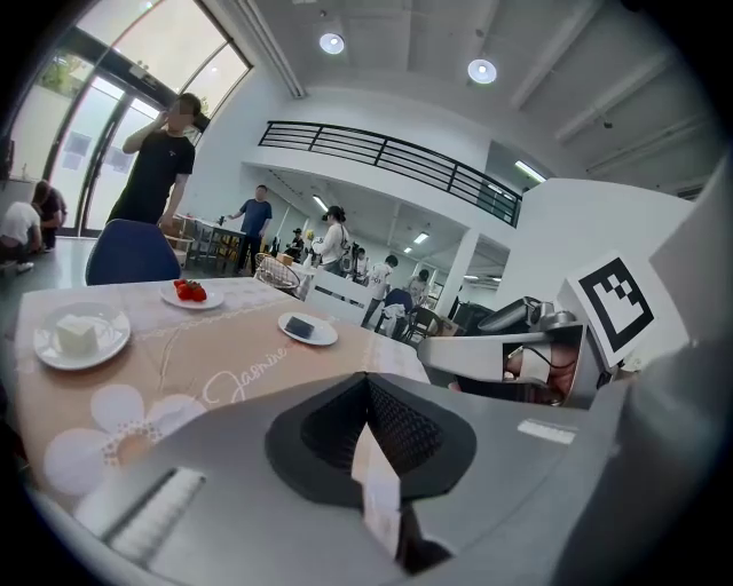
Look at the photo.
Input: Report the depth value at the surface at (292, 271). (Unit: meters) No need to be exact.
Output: 1.6 m
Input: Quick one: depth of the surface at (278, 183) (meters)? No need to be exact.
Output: 4.3 m
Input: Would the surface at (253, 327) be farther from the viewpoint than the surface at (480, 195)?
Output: No
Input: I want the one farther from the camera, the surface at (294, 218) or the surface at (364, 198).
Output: The surface at (294, 218)
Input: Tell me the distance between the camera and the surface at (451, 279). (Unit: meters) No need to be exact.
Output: 3.0 m
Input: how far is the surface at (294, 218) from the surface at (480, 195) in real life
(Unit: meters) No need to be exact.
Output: 5.1 m
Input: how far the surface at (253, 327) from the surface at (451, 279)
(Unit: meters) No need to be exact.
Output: 3.2 m
